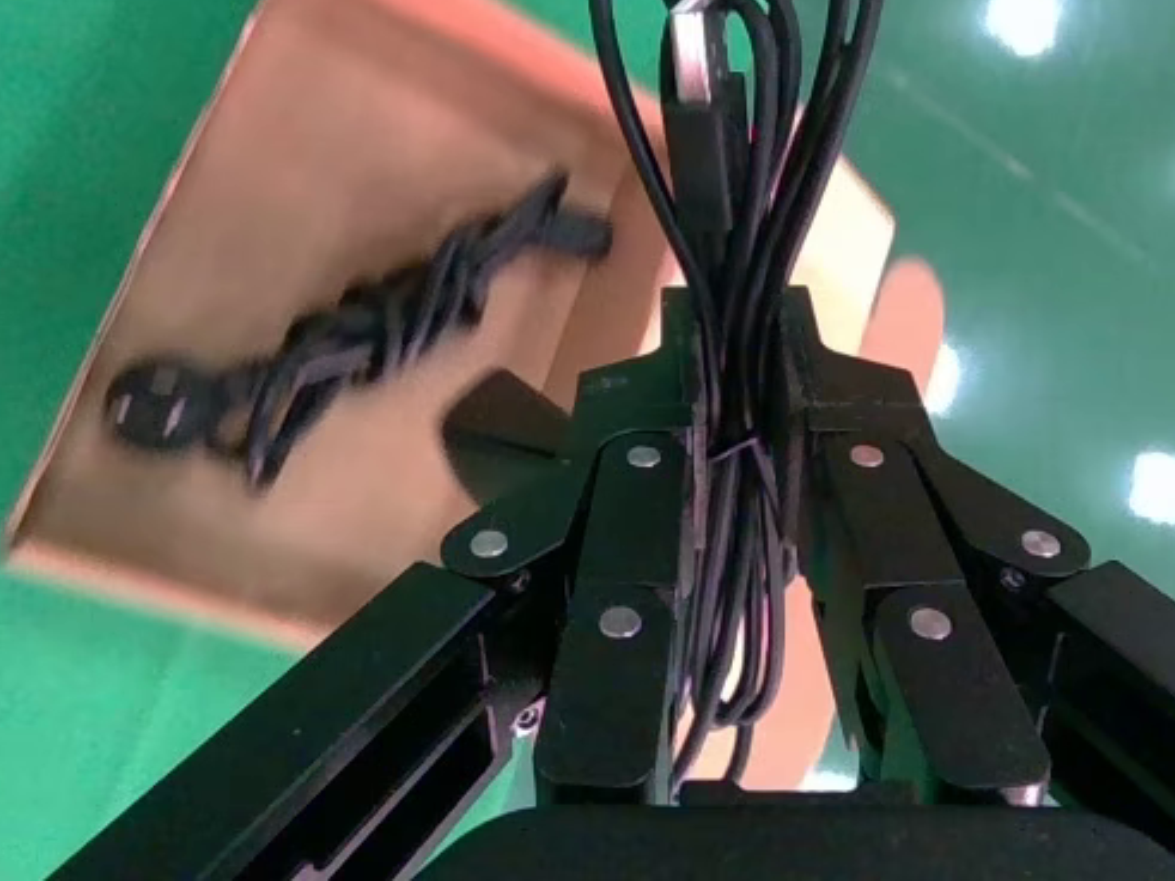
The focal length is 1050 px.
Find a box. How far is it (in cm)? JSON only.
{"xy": [398, 104], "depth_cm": 40.8}
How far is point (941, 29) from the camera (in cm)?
124.2
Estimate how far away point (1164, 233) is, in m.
1.447
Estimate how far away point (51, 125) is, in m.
0.345
